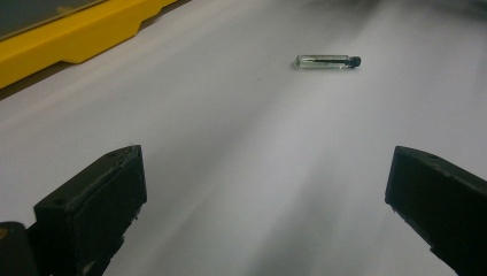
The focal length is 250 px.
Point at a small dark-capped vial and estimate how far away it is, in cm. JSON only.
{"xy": [315, 61], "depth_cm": 19.3}
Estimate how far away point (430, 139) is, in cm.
17.1
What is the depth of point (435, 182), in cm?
7.2
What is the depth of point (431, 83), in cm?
20.6
